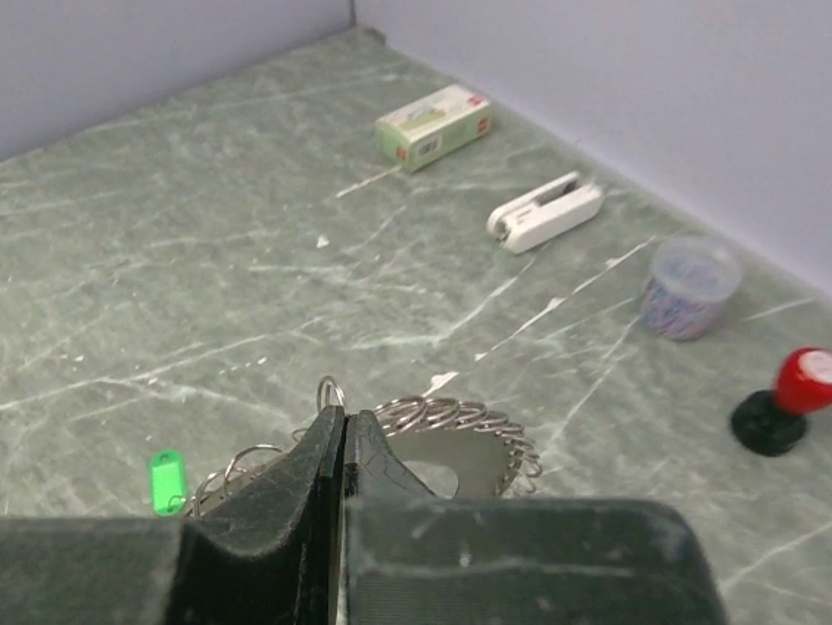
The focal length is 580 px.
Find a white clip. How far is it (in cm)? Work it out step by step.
Position in the image: (526, 221)
Opposite edges: (497, 237), (597, 187)
Span in the image = sqrt((597 - 497)^2 + (237 - 187)^2) = 112 px
Actual span ≈ 10.1 cm
Depth = focal length * actual span / span in the image = 580 * 10.1 / 112 = 52.3 cm
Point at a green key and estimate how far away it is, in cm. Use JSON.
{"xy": [165, 468], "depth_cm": 38.6}
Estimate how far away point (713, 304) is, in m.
0.406
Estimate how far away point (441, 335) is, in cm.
45.1
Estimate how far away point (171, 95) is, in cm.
70.4
